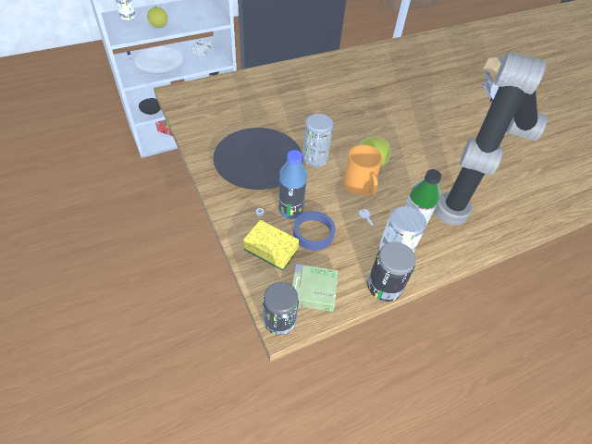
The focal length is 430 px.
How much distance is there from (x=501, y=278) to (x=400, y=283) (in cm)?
119.3

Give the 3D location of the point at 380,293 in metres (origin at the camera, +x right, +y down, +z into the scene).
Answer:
(0.167, 0.141, 0.849)

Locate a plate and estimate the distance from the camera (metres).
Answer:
(253,157), 1.099 metres

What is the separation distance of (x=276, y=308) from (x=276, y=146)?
0.519 metres

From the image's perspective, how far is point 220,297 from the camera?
5.479 feet

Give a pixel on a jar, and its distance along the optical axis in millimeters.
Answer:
(280, 308), 741 millimeters

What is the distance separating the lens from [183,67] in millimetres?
1925

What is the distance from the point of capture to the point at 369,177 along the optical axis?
3.275ft

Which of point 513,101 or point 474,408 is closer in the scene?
point 513,101

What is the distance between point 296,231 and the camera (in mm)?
937

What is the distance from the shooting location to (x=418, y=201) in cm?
88.9

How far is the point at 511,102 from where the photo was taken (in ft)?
2.598

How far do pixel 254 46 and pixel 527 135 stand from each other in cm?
168.4

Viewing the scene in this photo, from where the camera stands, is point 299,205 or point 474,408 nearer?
point 299,205

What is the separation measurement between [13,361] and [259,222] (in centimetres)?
114.9

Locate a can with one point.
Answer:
(404,227)

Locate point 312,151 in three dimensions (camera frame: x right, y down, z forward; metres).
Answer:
(0.040, -0.173, 1.052)

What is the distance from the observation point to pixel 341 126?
47.31 inches

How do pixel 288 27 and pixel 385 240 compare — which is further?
pixel 288 27

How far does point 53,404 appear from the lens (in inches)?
55.08

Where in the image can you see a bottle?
(292,186)
